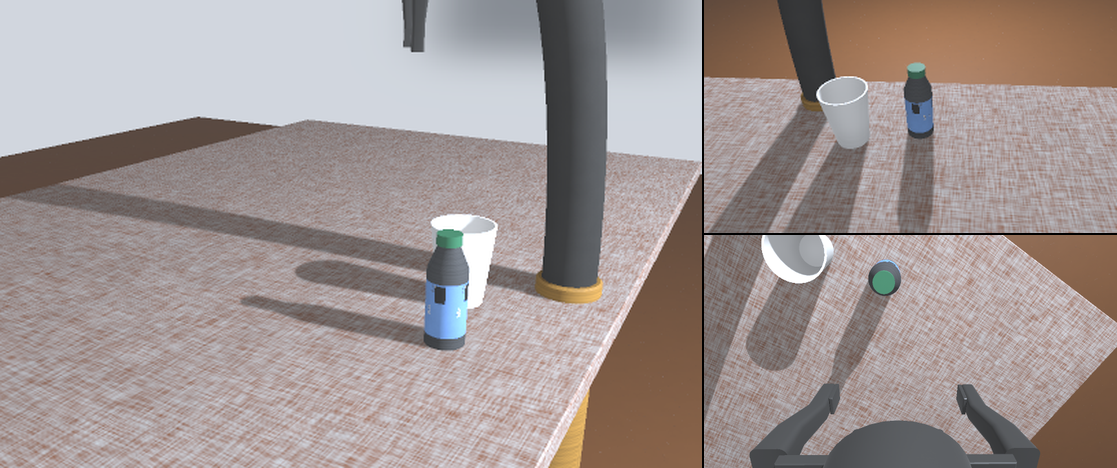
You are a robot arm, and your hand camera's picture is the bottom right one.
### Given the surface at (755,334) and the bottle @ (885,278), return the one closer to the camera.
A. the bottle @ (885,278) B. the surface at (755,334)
A

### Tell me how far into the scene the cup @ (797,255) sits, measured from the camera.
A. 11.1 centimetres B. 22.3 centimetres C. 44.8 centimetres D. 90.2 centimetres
C

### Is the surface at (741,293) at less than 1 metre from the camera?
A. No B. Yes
B

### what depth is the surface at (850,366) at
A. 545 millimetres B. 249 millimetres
A

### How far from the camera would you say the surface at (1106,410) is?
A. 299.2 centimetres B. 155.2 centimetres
B

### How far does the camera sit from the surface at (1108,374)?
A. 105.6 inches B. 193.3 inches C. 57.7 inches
C

